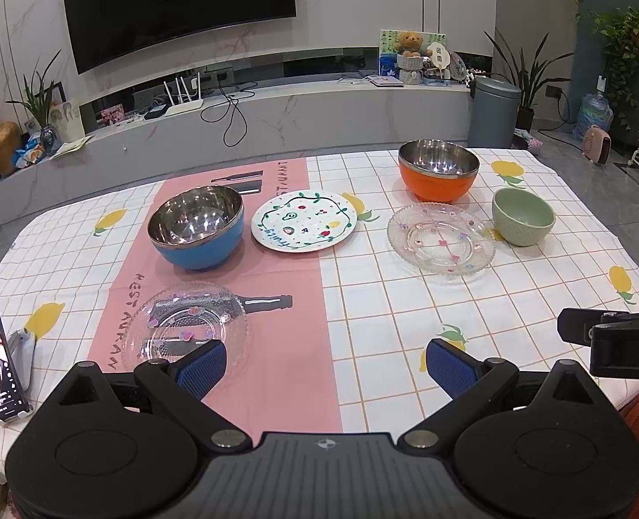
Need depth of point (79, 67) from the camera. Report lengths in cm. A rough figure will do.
118 cm

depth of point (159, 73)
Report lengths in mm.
1415 mm

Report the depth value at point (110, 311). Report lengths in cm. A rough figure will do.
36 cm

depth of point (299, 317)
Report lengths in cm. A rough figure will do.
35 cm

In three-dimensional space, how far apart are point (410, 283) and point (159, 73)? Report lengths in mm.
1765 mm

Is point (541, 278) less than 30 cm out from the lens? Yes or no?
No

